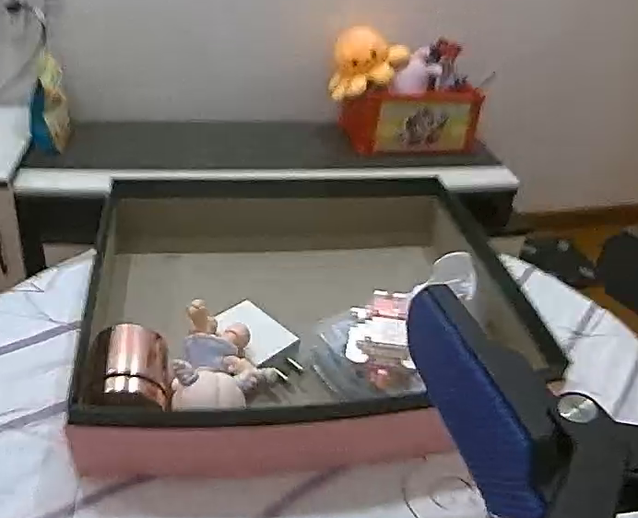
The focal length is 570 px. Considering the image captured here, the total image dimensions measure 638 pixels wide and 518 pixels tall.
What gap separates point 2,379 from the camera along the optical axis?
30.1 cm

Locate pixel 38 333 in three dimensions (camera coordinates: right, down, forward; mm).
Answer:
(-179, 55, 339)

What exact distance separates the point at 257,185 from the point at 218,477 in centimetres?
23.6

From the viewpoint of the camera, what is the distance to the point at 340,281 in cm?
43.1

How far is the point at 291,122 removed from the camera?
145.0 cm

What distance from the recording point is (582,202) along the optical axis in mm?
1881

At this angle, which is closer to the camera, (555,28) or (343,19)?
(343,19)

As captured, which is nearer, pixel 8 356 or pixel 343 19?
pixel 8 356

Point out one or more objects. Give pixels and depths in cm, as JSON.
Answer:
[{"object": "dark low shelf", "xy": [263, 146], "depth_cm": 131.2}]

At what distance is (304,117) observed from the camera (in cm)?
145.2

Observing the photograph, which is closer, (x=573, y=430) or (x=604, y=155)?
(x=573, y=430)

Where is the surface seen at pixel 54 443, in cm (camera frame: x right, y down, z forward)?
(-13.6, 10.8, 27.7)

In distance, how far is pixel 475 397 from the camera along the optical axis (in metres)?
0.094

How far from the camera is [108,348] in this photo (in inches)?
11.44

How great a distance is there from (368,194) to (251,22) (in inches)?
38.51

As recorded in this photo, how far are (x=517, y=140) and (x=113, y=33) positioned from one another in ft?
3.970

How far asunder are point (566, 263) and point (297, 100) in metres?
0.992

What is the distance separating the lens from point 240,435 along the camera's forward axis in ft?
0.867
